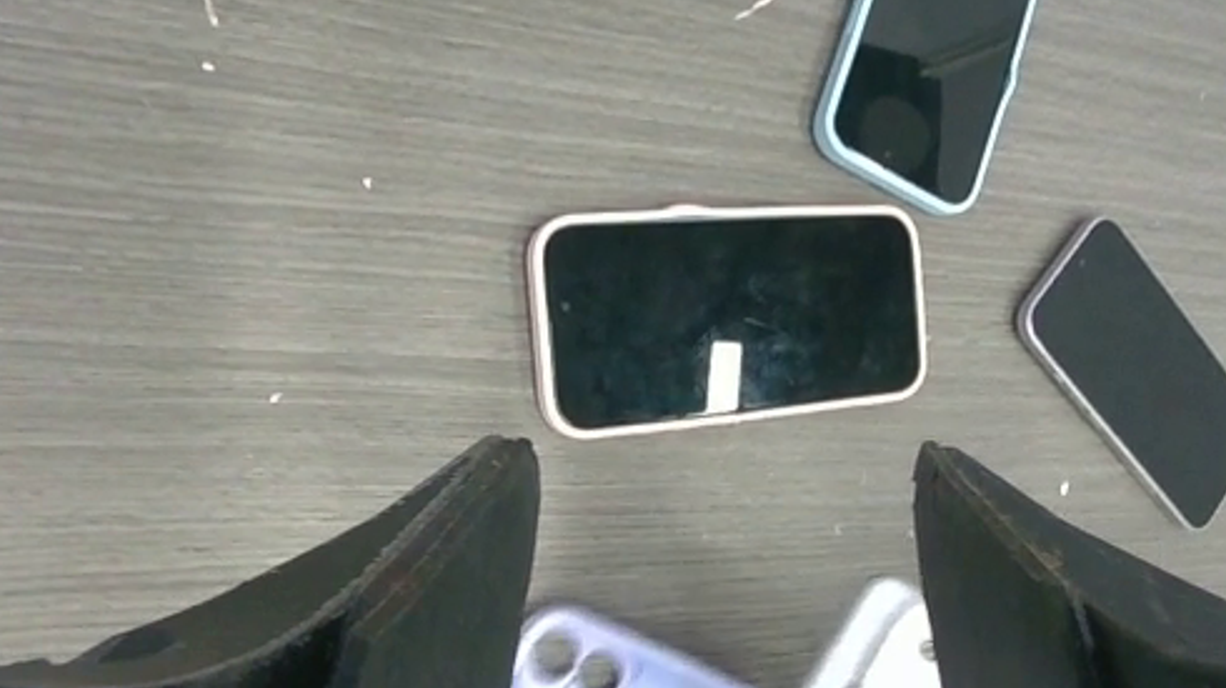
Q: What's the camera's distance to the dark phone at <711, 316>?
Options: 34.6 centimeters | 19.3 centimeters
A: 34.6 centimeters
Q: Please work out how wide the dark phone at <711, 316> is.
Options: 7.3 centimeters | 3.8 centimeters
A: 7.3 centimeters
